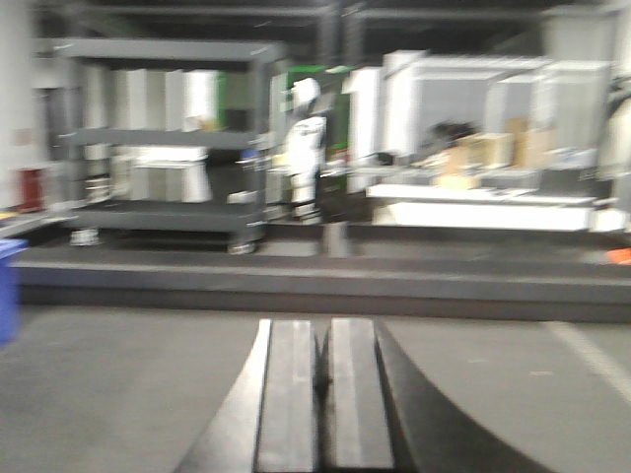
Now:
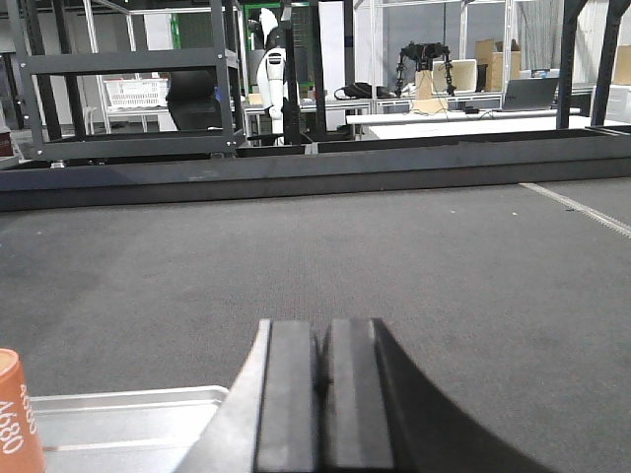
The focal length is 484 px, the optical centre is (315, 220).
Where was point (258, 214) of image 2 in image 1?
hidden
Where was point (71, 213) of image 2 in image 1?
[89, 316]
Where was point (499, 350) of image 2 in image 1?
out of view
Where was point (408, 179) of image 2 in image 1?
[431, 307]
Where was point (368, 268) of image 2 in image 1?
hidden
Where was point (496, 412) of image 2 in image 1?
out of view
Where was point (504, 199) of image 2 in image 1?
[531, 347]
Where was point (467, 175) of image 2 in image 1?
[493, 309]
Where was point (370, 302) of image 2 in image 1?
out of view
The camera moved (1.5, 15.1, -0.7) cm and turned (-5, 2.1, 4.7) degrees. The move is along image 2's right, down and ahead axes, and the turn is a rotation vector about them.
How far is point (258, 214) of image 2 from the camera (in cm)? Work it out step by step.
Match in image 1: hidden, so can't triangulate
Estimated depth ≈ 86.6 cm
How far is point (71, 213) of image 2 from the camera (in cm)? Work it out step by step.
Match in image 1: (89, 316)
Lens distortion: small
Without the rotation = (89, 316) rotated by (5, -2.1, -4.7) degrees = (78, 293)
Disparity in y = 293 - 213 = 80 px
Pixels from centre = 293 - 220 = 73 px
Depth = (focal length × move down - pixels from centre × move ahead) / disparity = (484 × 15.1 - 73 × (-0.7)) / 80 = (7308.4 - (-51.1)) / 80 = 7359.5 / 80 = 92.0 cm
